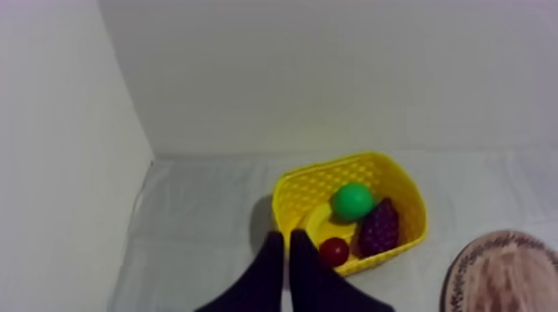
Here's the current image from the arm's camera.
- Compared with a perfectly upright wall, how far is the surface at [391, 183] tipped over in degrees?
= 7
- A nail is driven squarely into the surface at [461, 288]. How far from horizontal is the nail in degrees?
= 83
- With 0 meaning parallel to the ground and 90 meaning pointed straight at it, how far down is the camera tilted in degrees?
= 48
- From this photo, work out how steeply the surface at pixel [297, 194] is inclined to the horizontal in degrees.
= 73
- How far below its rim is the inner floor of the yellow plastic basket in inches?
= 3.7
